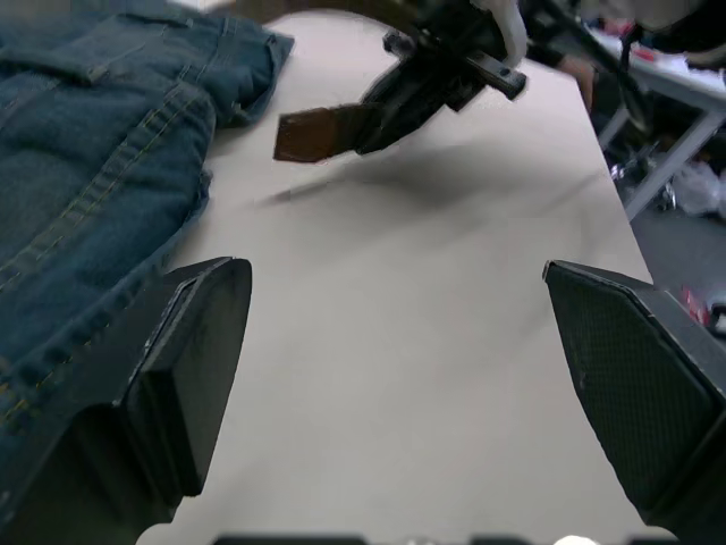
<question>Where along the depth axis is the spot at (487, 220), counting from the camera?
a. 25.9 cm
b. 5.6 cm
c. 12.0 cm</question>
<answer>a.</answer>
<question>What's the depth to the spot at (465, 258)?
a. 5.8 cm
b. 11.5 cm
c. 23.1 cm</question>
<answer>c.</answer>
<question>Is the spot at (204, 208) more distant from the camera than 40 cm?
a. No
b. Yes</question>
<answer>a.</answer>
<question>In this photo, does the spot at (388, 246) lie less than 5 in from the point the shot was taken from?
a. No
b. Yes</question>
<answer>a.</answer>
